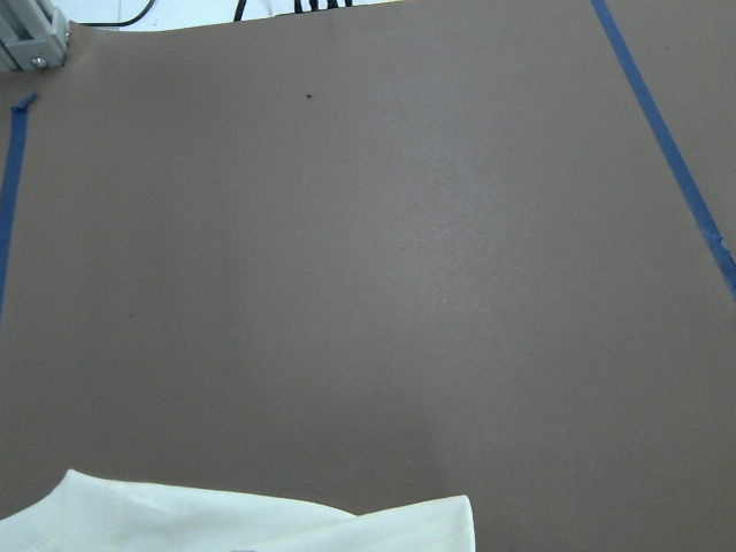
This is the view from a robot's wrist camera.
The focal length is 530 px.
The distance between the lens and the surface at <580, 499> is 24.2 cm.
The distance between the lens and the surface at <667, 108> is 34.1 cm.
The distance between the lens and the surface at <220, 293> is 28.8 cm.
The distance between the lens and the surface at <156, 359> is 27.2 cm.
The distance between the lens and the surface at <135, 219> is 30.8 cm.
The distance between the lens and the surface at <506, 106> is 34.3 cm.
